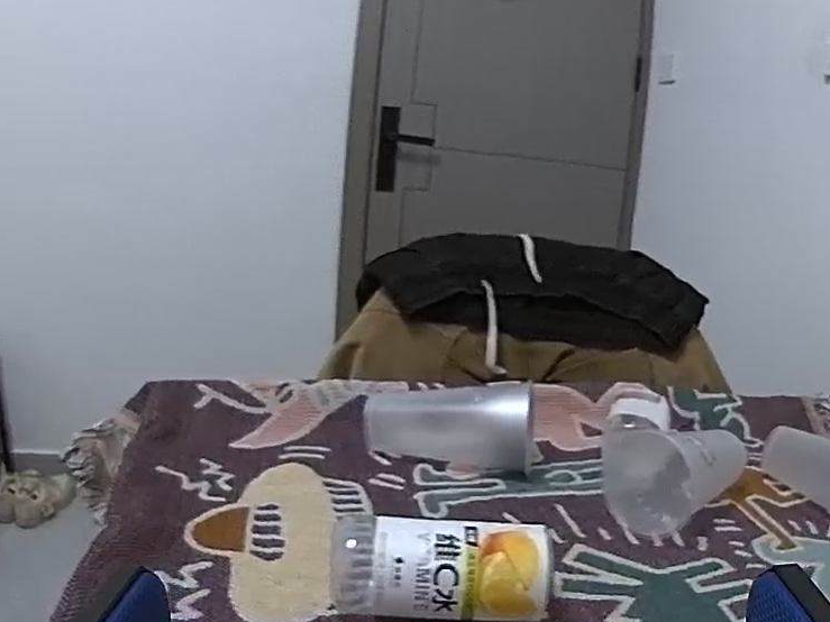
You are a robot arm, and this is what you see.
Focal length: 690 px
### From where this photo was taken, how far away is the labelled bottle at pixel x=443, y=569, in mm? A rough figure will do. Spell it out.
three hundred eighty-nine millimetres

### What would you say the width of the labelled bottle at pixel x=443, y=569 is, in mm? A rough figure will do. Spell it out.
sixty-one millimetres

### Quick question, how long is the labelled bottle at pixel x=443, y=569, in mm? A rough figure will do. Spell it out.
one hundred thirty-one millimetres

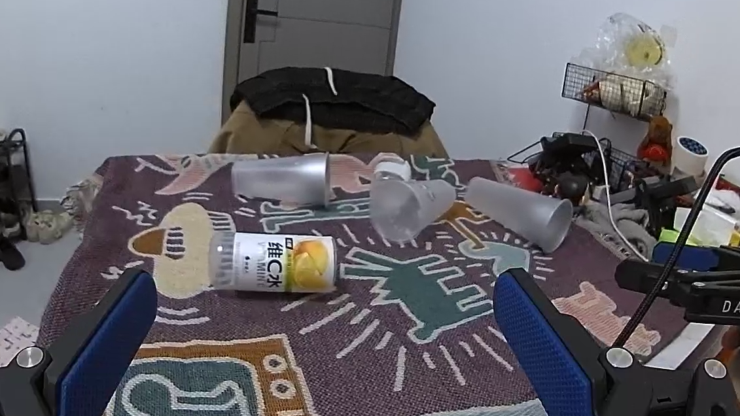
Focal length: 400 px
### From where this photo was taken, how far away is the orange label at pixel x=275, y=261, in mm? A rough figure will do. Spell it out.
three hundred ninety-three millimetres

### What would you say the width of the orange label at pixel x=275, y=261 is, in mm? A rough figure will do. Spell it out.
fifty-eight millimetres

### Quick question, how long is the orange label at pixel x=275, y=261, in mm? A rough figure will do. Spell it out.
one hundred three millimetres

